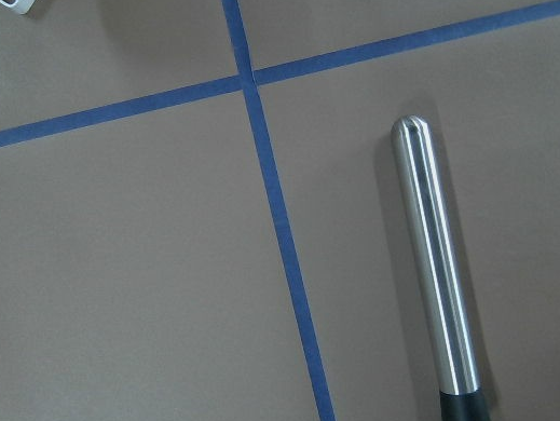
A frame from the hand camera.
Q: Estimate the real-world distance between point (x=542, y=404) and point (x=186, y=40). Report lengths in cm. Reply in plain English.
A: 33.2 centimeters or so.
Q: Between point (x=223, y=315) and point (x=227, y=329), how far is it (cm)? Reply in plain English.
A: Best guess: 1.0 centimeters.
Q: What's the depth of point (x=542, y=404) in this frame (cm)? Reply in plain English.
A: Maybe 33.2 centimeters.
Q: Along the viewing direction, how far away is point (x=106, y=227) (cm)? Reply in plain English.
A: Its depth is about 32.4 centimeters.
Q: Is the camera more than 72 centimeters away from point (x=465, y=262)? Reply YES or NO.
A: NO
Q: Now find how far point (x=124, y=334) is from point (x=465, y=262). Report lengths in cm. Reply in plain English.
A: Around 22.7 centimeters, point to point.
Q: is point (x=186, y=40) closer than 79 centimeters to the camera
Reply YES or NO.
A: YES
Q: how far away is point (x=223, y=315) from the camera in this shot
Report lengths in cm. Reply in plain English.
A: 32.8 centimeters or so.
